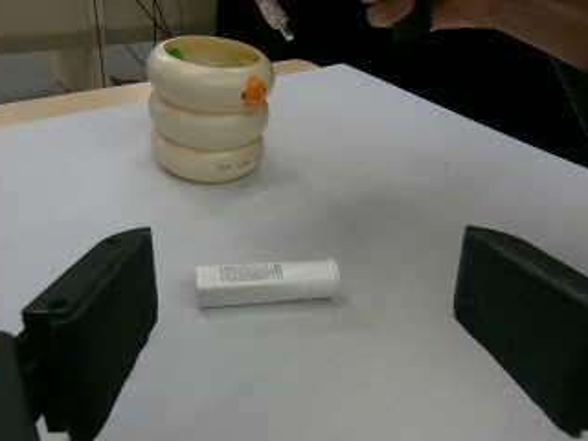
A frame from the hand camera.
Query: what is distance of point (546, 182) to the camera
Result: The camera is separated from point (546, 182) by 45.4cm.
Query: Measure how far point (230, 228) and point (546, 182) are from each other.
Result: The real-world distance between point (230, 228) and point (546, 182) is approximately 36.5cm.
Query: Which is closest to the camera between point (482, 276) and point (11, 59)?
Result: Of point (482, 276) and point (11, 59), the camera is closer to point (482, 276).
